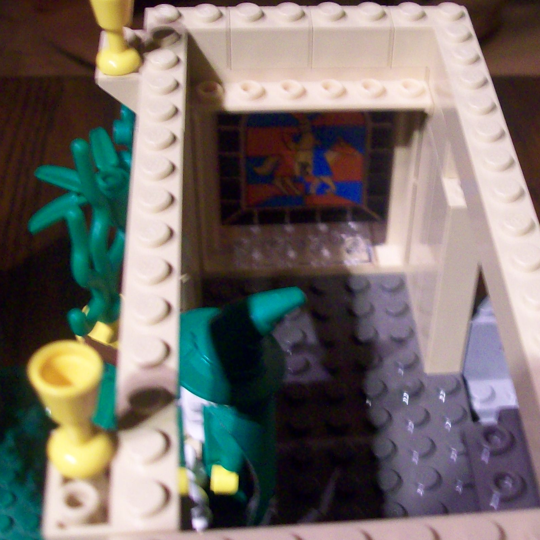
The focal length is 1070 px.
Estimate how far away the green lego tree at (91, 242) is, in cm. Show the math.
Edge pixels: (95, 129), (79, 336)
Physical size ≈ 4.5 cm
Apparent size = √((95 − 79)² + (336 − 129)²) = 208 px
Distance = focal length × physical size ÷ apparent size = 1070 × 4.5 ÷ 208 = 23.1 cm
